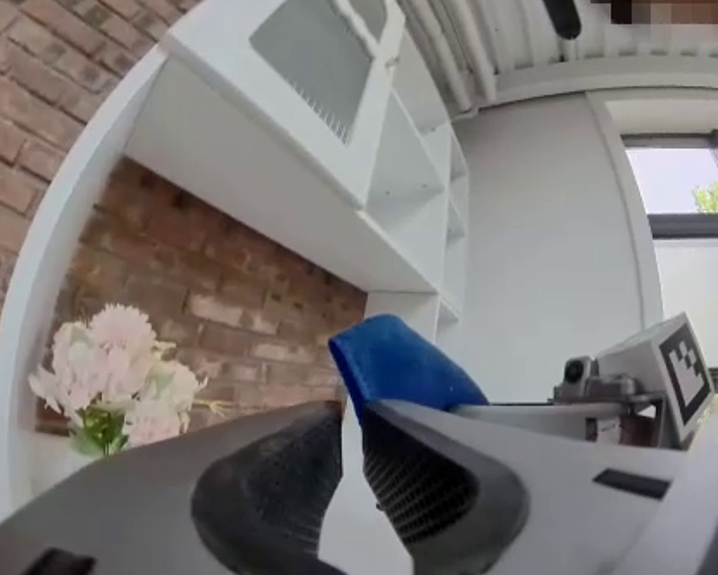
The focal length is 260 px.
Depth reading at the point at <408, 370> in inches? A rough figure will do.
Answer: Roughly 5 in from the viewpoint.
Camera distance of the point at <226, 301> in inches? A rough figure will do.
Answer: Somewhere near 20 in.
what's the real distance the point at <408, 370> to the point at <529, 104>
Use inches. A rough figure will do.
Answer: roughly 77 in
How far into the scene is the point at <558, 399>, counting from the camera in inches? A rough figure will do.
Answer: Maybe 7 in.
